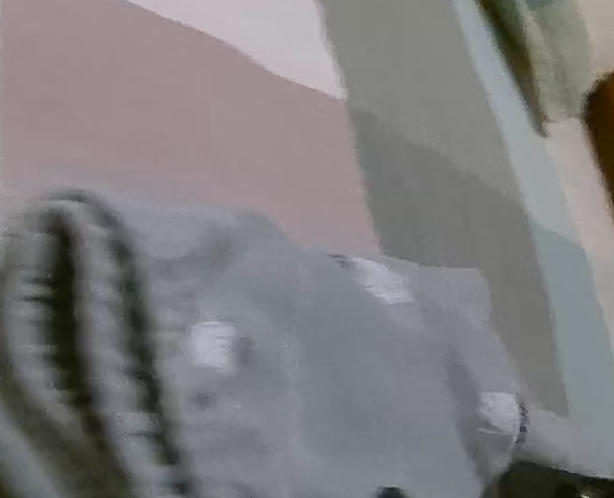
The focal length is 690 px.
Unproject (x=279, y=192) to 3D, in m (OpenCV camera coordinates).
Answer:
(-0.010, -0.020, 0.242)

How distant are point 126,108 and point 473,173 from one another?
0.284 metres

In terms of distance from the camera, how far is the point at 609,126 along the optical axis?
956 mm

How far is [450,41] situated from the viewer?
503 millimetres

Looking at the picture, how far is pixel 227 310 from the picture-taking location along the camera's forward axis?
16.6 centimetres

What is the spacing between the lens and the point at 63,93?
174mm

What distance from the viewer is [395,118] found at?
1.162 ft

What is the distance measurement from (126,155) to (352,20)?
209 millimetres

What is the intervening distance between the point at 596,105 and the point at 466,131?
0.643m

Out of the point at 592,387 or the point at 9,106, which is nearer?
the point at 9,106

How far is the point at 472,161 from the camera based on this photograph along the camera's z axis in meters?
0.432

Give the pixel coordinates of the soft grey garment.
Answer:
[271, 344]

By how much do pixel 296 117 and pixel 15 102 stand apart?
0.131 metres

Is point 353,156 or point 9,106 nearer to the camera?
point 9,106

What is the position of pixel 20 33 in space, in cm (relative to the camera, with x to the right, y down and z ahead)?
(-7.5, -6.0, 16.9)

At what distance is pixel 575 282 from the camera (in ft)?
1.864

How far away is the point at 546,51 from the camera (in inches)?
24.97
